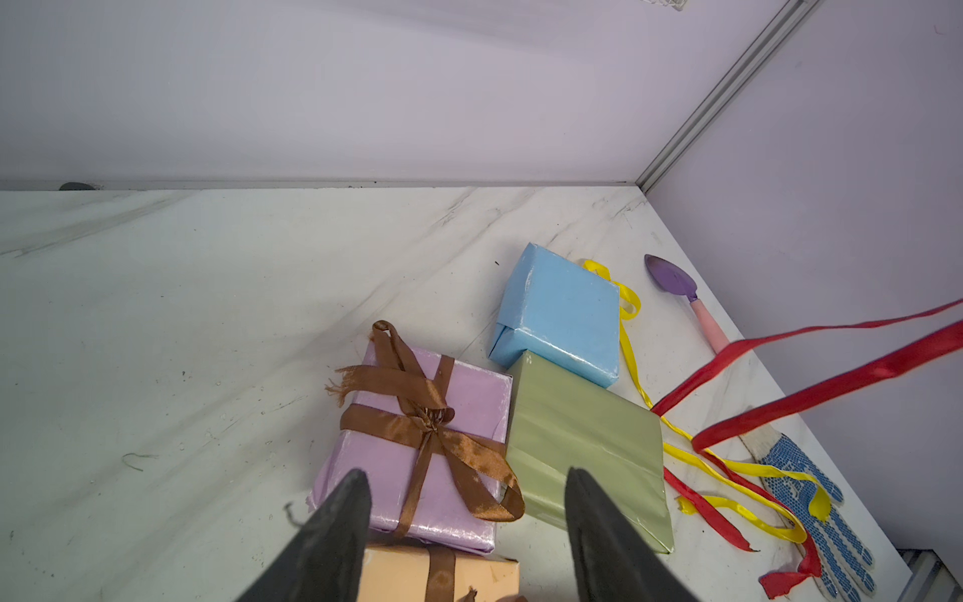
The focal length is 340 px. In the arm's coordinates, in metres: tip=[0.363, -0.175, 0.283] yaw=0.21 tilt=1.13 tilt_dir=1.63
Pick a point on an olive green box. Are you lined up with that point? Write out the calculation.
Olive green box: at (577, 425)
Going straight down, the gripper lands at: (380, 539)
Offset right in the image ≈ 0.174 m
Offset up in the image ≈ 0.090 m
Image right, in the arm's axes = (cos(yaw), sin(yaw)) = (cos(0.21), sin(0.21)) = (0.978, 0.208)
Image up, in the arm's axes = (-sin(yaw), cos(yaw)) = (-0.208, 0.978)
Move = offset right × image right + offset up × image up = 0.174 × (0.978, 0.208) + 0.090 × (-0.208, 0.978) = (0.151, 0.124) m
Target = tip + move = (0.363, -0.175) + (0.151, 0.124) = (0.514, -0.051) m
Distance to move = √(0.151² + 0.124²) = 0.195 m
Lined up (within 0.02 m)? 0.195 ≥ 0.02, so no
